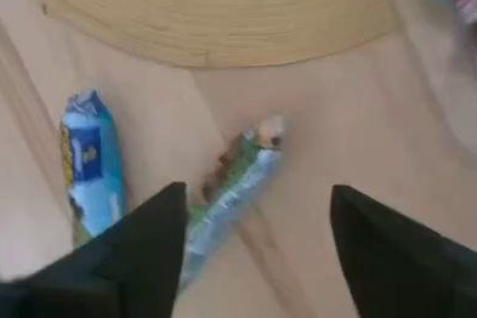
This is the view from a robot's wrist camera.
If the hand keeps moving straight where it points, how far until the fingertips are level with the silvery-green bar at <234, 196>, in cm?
About 8.4 cm.

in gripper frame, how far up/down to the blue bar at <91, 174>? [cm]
Down by 4.5 cm.

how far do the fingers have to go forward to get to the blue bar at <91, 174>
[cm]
About 10.1 cm.

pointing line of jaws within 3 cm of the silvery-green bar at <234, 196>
No.

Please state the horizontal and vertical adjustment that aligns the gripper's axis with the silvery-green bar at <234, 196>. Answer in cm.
Left by 0.7 cm, down by 4.9 cm.

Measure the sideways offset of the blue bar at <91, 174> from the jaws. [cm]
Left by 8.8 cm.

